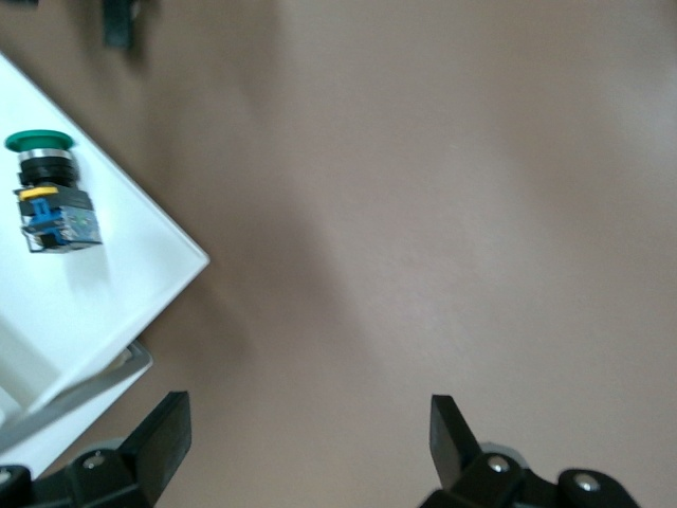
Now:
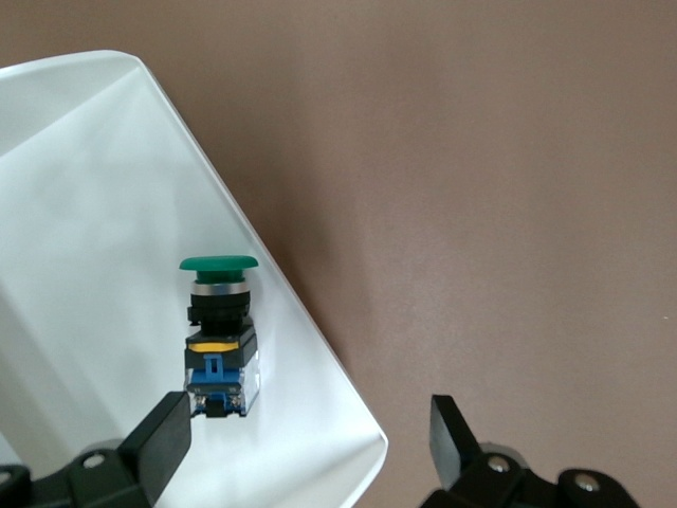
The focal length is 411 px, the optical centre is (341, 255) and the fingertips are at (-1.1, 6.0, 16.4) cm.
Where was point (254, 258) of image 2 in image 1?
[68, 136]
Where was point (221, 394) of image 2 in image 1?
[52, 230]
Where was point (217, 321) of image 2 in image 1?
[40, 177]
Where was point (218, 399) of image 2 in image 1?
[50, 233]
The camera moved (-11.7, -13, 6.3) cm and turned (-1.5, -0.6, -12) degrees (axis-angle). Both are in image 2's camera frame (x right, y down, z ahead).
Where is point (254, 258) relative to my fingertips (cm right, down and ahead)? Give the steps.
Match in image 1: (68, 136)
Lens distortion: small
Without the rotation = (68, 136) rotated by (1.5, 0.6, 12) degrees = (103, 71)
Disparity in y = 71 - 258 = -187 px
Pixels from centre = 71 - 255 = -184 px
Depth = (focal length * move down - pixels from centre * move ahead) / disparity = (411 * (-13) - (-184) * 6.3) / (-187) = (-5343 - (-1159.2)) / (-187) = -4183.8 / (-187) = 22.4 cm
Right of the camera = (x - centre x) * depth / focal length = (254 - 341) * 22.4 / 411 = -4.7 cm
Down from the camera = (y - centre y) * depth / focal length = (258 - 255) * 22.4 / 411 = 0.2 cm
From the fingertips = (right, down, depth) - fingertips = (-4.7, 0.2, 22.4) - (-1.1, 6.0, 16.4) = (-3.6, -5.8, 6.0) cm
Between the fingers? no
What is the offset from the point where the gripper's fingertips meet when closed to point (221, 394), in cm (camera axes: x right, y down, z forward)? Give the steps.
Match in image 1: (52, 230)
Lens distortion: small
Without the rotation = (52, 230) rotated by (1.5, 0.6, 12) degrees = (70, 161)
Disparity in y = 161 - 394 = -233 px
Pixels from centre = 161 - 255 = -94 px
Depth = (focal length * move down - pixels from centre * move ahead) / disparity = (411 * (-13) - (-94) * 6.3) / (-233) = (-5343 - (-592.2)) / (-233) = -4750.8 / (-233) = 20.4 cm
Right of the camera = (x - centre x) * depth / focal length = (221 - 341) * 20.4 / 411 = -6.0 cm
Down from the camera = (y - centre y) * depth / focal length = (394 - 255) * 20.4 / 411 = 6.9 cm
From the fingertips = (right, down, depth) - fingertips = (-6.0, 6.9, 20.4) - (-1.1, 6.0, 16.4) = (-4.9, 0.9, 4.0) cm
Between the fingers? no
